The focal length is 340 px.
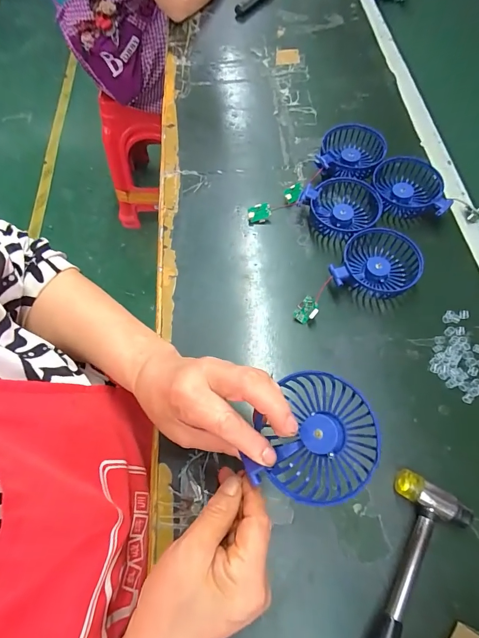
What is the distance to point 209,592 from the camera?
0.216 meters

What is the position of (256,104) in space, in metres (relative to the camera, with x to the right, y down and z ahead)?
(0.027, -0.359, 0.572)

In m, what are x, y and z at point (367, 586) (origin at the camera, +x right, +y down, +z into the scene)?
(0.111, 0.232, 0.300)

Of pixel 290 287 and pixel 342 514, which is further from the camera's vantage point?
pixel 290 287

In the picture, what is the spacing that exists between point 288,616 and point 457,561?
15.7cm

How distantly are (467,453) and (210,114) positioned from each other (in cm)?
59.3

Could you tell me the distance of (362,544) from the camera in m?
0.314

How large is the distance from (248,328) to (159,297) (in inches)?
4.67

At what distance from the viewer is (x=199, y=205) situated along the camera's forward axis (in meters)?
0.489

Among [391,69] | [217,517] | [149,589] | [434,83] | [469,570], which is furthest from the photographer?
[434,83]

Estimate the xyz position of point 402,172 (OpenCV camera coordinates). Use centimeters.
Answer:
(22.6, -20.4, 47.8)

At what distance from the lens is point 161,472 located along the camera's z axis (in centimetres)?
34.3

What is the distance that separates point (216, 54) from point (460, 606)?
2.738 feet

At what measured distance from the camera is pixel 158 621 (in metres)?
0.212

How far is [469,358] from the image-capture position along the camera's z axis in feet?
1.233

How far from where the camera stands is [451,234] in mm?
455

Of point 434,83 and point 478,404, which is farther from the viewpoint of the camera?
point 434,83

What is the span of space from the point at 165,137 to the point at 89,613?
0.579 meters

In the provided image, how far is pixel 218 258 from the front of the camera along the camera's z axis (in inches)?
17.94

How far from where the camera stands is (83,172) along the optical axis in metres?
1.373

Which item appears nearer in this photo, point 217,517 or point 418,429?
point 217,517

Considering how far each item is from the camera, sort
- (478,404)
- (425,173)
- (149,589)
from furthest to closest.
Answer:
(425,173), (478,404), (149,589)

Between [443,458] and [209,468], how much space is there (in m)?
0.231
